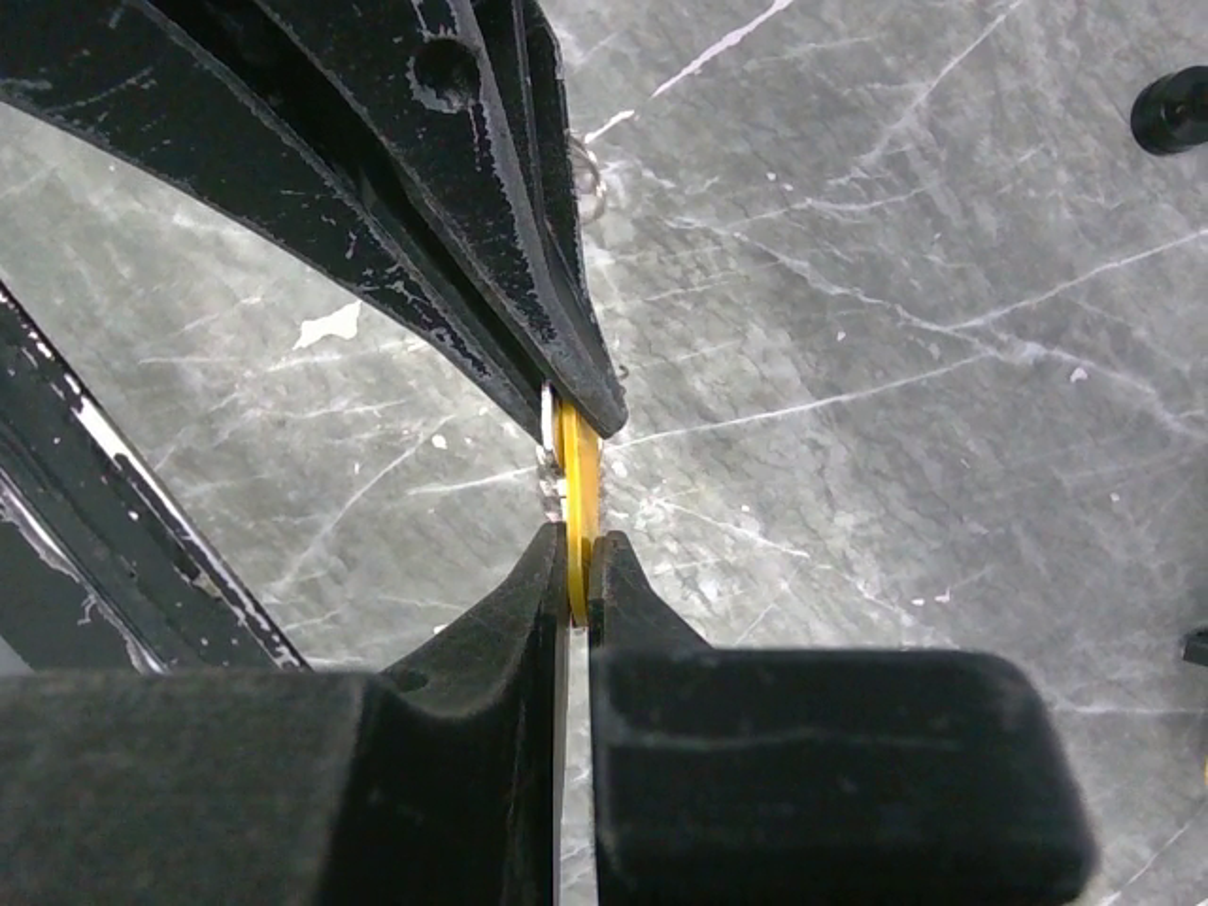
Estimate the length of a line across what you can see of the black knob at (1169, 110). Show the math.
Actual span ≈ 3.9 cm
Edges: (1169, 74), (1169, 153)
Apparent span = 153 - 74 = 79 px
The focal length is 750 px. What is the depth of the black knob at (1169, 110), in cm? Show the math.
Distance = focal length × actual span / apparent span = 750 × 3.9 / 79 = 37.0 cm
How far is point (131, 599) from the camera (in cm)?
39.7
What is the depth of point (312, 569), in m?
0.404
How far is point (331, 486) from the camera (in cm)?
40.0
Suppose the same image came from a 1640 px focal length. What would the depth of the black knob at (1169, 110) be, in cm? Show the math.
Distance = focal length × actual span / apparent span = 1640 × 3.9 / 79 = 81.0 cm
